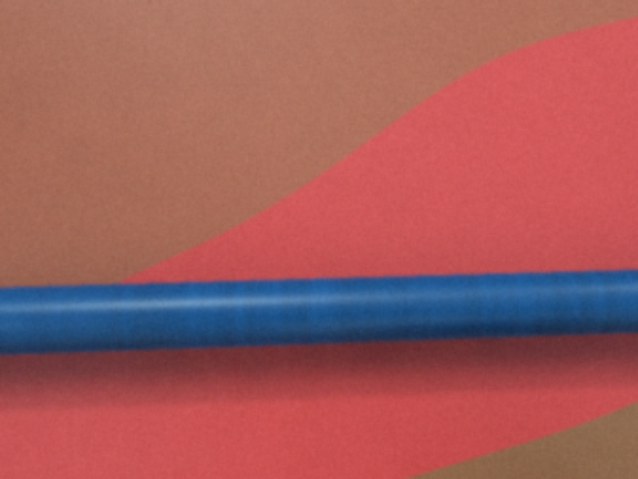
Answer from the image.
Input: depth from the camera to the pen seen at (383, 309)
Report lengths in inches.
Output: Approximately 4.1 inches.
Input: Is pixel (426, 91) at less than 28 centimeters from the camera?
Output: yes
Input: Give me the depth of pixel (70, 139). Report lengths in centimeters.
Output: Looks like 11.4 centimeters.
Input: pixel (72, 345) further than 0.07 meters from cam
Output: yes
